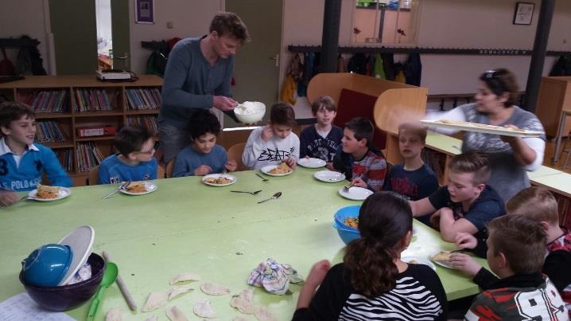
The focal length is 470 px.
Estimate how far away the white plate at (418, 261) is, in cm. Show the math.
Opposite edges: (401, 257), (435, 266)
Real size ≈ 12.6 cm
Apparent size = sqrt((435 - 401)^2 + (266 - 257)^2) = 35 px
Distance = focal length * real size / apparent size = 470 * 12.6 / 35 = 169.2 cm
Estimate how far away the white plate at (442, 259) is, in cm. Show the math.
Opposite edges: (431, 256), (453, 268)
Real size ≈ 8.8 cm
Apparent size = sqrt((453 - 431)^2 + (268 - 256)^2) = 25 px
Distance = focal length * real size / apparent size = 470 * 8.8 / 25 = 165.4 cm
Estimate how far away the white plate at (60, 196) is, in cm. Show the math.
Opposite edges: (27, 197), (71, 192)
Real size ≈ 20.5 cm
Apparent size = sqrt((71 - 27)^2 + (197 - 192)^2) = 44 px
Distance = focal length * real size / apparent size = 470 * 20.5 / 44 = 219.0 cm
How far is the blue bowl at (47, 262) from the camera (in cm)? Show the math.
Opposite edges: (21, 263), (71, 263)
Real size ≈ 13.7 cm
Apparent size = 71 - 21 = 50 px
Distance = focal length * real size / apparent size = 470 * 13.7 / 50 = 128.8 cm
